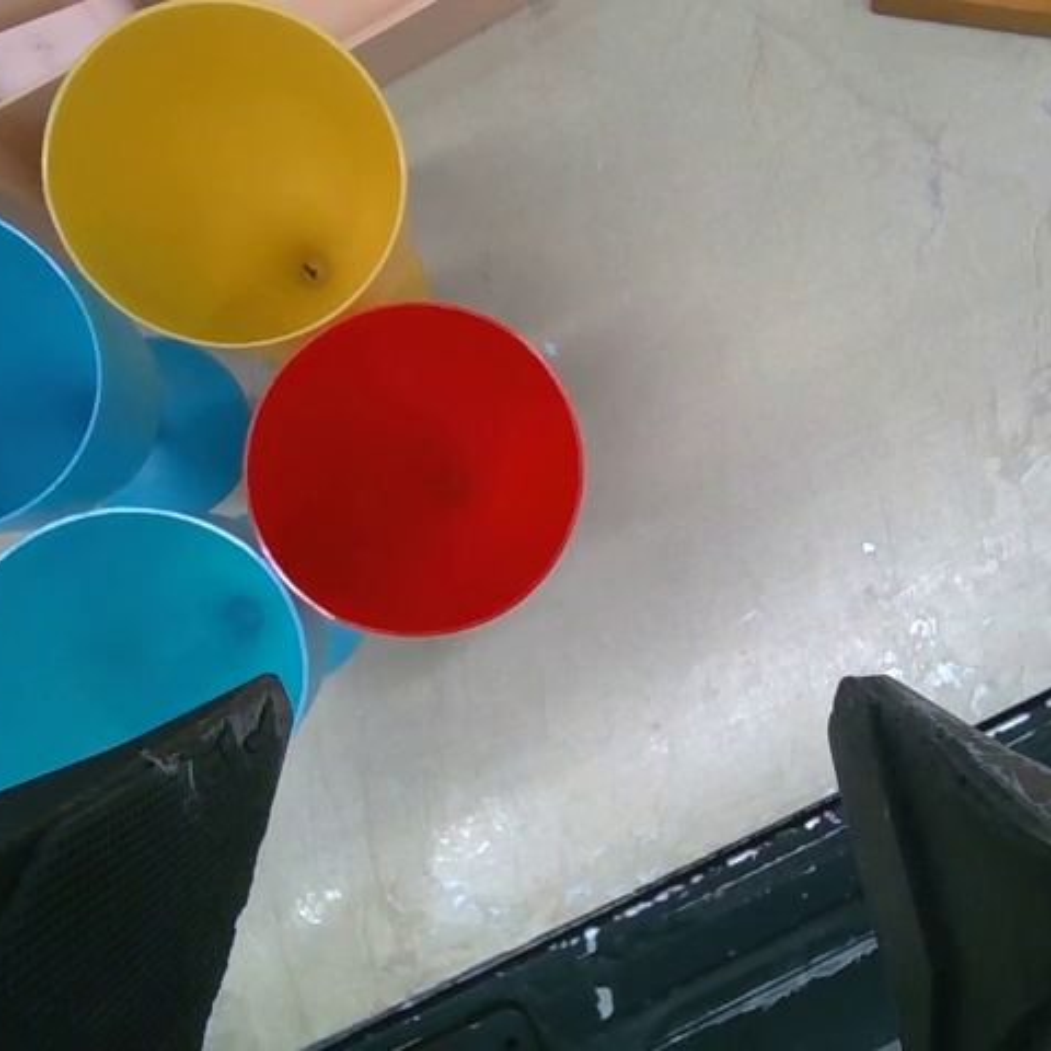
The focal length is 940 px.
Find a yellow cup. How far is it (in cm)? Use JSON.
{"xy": [224, 169], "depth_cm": 28.0}
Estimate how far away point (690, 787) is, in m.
0.42
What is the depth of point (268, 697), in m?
0.14
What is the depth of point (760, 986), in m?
0.42
